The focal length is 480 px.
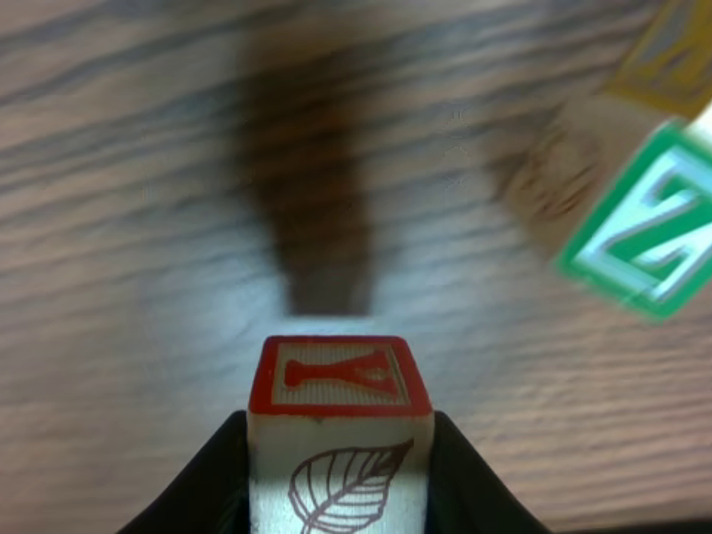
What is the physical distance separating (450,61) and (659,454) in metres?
0.15

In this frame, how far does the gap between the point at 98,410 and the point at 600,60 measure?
15.7 centimetres

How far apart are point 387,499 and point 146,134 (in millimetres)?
87

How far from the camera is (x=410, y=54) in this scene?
0.10 m

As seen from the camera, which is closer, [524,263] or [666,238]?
[666,238]

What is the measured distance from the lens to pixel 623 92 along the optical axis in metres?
0.10

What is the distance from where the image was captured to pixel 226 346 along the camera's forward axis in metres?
0.13

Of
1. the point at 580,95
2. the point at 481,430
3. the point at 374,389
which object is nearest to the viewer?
the point at 374,389

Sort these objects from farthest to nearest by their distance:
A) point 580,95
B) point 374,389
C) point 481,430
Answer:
1. point 481,430
2. point 580,95
3. point 374,389

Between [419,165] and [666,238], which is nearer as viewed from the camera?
[666,238]

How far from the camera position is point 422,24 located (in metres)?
0.10

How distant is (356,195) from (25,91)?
0.07m

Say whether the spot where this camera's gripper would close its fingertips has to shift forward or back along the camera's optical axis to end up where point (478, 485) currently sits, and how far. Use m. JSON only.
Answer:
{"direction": "back", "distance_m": 0.029}

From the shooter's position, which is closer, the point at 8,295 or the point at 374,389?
the point at 374,389

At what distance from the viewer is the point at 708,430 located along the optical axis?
160mm

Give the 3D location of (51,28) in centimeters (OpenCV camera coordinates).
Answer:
(-6.0, -4.7, 9.1)

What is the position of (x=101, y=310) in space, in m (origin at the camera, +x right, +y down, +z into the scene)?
(-0.066, 0.011, 0.122)

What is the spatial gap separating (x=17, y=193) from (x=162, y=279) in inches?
1.47

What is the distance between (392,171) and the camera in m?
0.11

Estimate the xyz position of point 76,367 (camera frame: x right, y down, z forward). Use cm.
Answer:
(-7.8, 2.8, 13.0)

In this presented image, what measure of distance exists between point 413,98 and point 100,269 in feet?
0.28

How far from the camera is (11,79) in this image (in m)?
0.09

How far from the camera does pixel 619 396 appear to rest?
150mm

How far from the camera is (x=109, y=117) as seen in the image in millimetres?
99

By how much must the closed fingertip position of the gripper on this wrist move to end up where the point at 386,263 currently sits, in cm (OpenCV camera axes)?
(1.3, -3.5, 2.7)

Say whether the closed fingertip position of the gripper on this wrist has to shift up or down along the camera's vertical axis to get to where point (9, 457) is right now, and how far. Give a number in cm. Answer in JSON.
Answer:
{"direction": "down", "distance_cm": 2.6}

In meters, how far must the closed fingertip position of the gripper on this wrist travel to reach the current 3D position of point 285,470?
0.02
